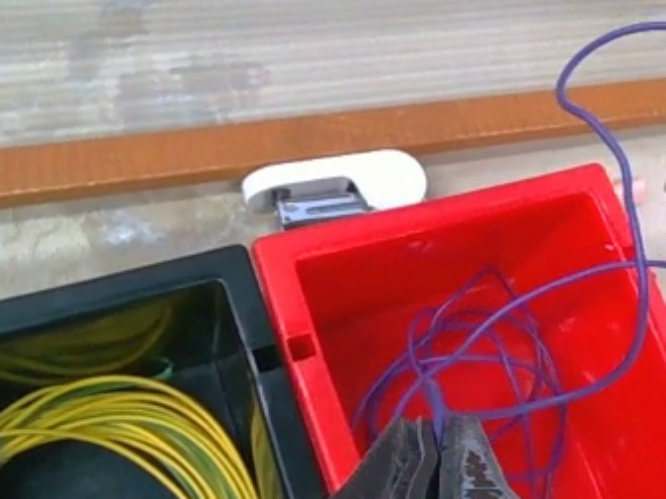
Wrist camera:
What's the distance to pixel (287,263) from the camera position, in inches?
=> Approximately 9.8 inches.
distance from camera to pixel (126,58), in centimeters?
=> It's roughly 36.1 centimeters from the lens.
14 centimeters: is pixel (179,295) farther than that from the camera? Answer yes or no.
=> yes
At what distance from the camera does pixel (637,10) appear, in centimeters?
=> Depth: 40.9 centimeters.
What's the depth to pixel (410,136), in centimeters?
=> That's 33.7 centimeters.
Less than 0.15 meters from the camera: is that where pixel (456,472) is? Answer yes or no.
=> yes
